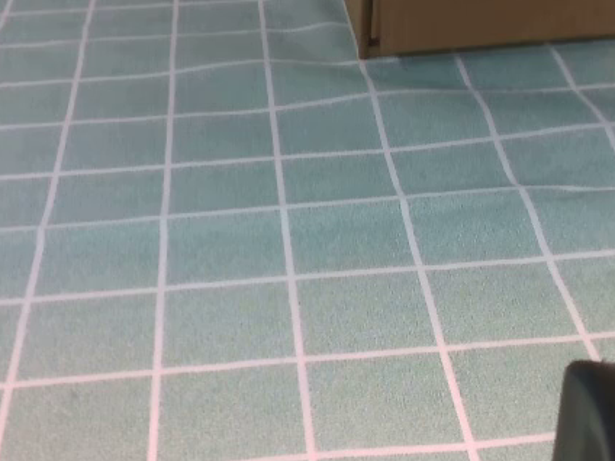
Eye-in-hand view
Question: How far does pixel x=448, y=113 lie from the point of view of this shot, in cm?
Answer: around 39.9 cm

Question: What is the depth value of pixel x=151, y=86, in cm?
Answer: around 42.3 cm

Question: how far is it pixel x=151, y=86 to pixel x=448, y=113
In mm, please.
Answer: around 142 mm

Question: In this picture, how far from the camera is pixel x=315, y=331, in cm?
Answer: around 29.9 cm

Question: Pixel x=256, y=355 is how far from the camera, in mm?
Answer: around 291 mm

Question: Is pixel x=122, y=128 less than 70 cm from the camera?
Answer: yes

